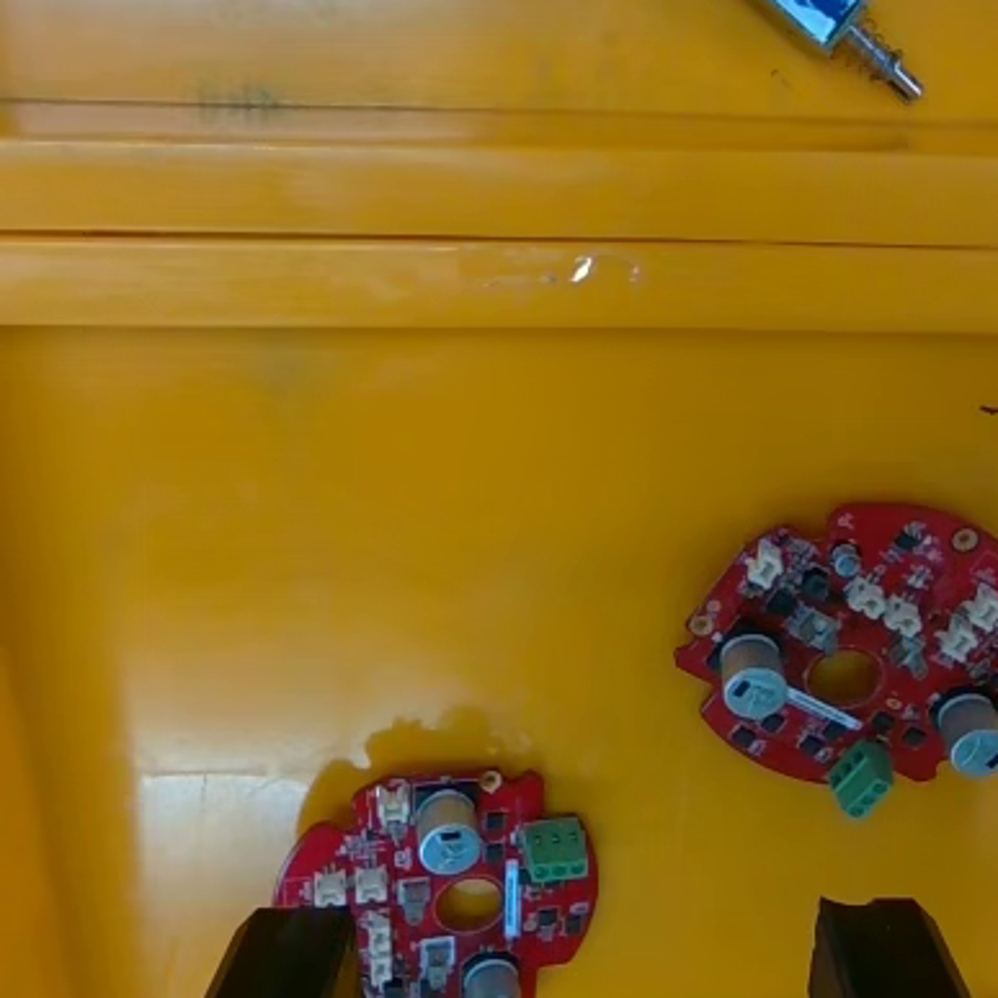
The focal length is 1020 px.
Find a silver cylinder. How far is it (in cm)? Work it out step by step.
Location: (444, 829)
Endpoints: (441, 790), (453, 872)
Size in pixels = sqrt((453 - 441)**2 + (872 - 790)**2) = 83 px
Real size ~ 2.1 cm
Distance = focal length * real size / size in pixels = 1020 * 2.1 / 83 = 25.8 cm
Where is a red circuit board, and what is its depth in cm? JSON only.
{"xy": [939, 566], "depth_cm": 25.3}
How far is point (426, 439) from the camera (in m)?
0.249
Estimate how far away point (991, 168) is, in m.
0.172
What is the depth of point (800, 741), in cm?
28.1
